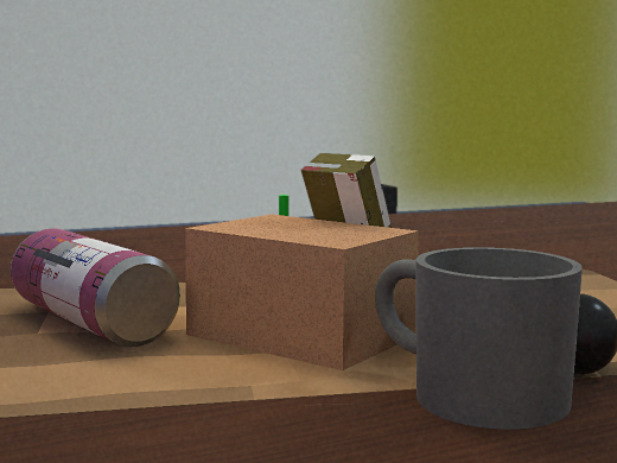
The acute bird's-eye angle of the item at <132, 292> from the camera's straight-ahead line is 39 degrees.
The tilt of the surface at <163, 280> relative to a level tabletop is 90 degrees.
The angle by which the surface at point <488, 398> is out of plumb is 2 degrees.
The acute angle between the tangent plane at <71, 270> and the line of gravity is 33 degrees.
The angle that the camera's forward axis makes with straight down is 81 degrees.
